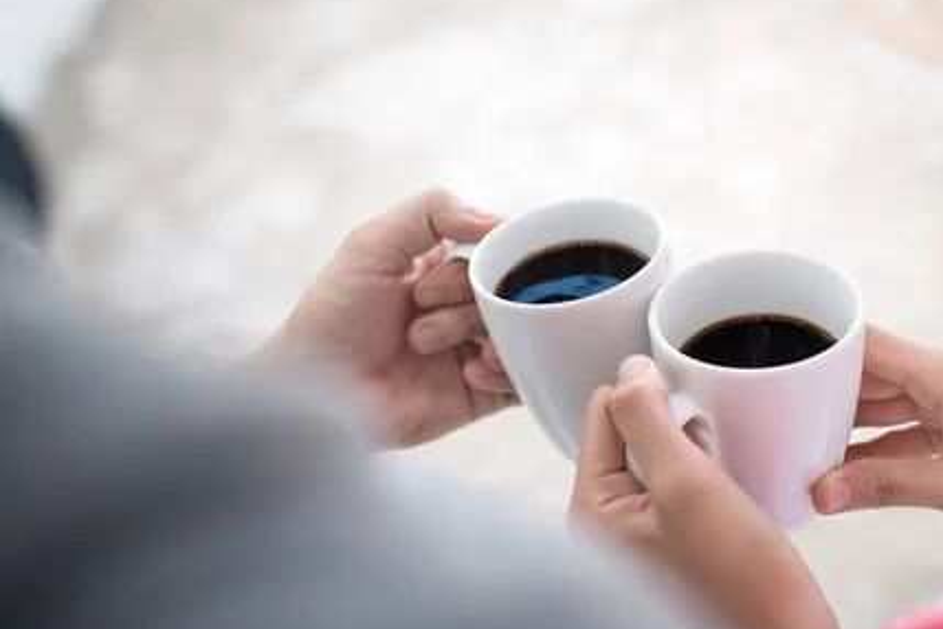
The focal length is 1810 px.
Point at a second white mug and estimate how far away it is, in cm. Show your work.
Pixel: (763, 399)
Edge pixels: (735, 254), (801, 524)
Apparent span = √((801 − 735)² + (524 − 254)²) = 278 px
Real span ≈ 10.5 cm
Distance = focal length × real span / apparent span = 1810 × 10.5 / 278 = 68.4 cm
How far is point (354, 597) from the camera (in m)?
0.380
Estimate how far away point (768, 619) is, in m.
0.631
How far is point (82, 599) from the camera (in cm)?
37.2
